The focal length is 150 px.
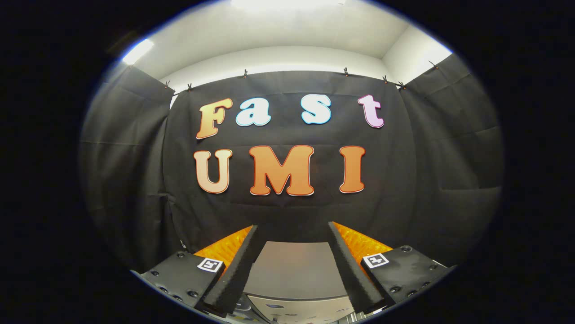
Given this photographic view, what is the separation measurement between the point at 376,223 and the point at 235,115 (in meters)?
1.21

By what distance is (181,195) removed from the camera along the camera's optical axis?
32.53 inches

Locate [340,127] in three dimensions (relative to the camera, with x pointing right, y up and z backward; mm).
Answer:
(277, 237, -763)

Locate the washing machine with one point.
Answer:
(294,270)

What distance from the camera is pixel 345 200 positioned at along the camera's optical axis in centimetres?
75.7

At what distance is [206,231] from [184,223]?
0.22 metres

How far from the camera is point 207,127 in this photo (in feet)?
2.74

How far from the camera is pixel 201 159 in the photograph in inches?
32.89

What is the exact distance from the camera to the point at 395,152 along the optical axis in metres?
0.73

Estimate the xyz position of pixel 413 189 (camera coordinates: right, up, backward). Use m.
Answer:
(0.830, -0.200, -0.707)

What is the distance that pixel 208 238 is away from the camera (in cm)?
79.7

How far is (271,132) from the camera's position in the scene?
31.56 inches

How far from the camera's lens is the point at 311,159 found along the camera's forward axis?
0.78m

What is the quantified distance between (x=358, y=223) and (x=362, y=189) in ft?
0.81

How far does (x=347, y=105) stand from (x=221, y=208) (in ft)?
3.53
